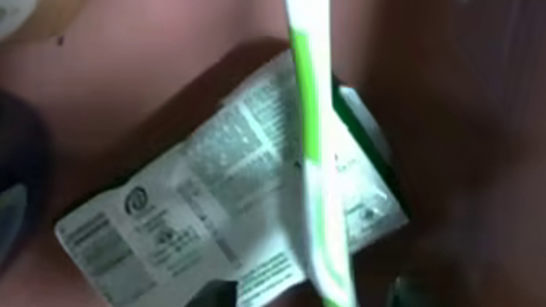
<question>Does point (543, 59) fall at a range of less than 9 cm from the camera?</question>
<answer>No.</answer>
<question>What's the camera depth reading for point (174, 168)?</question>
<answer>14.3 cm.</answer>
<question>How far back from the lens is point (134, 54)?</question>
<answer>16.8 cm.</answer>
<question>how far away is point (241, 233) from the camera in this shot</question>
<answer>14.5 cm.</answer>
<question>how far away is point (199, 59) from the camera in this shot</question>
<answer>16.5 cm.</answer>
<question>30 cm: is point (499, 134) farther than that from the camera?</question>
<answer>No.</answer>
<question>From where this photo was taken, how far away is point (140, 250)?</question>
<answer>14.8 cm.</answer>
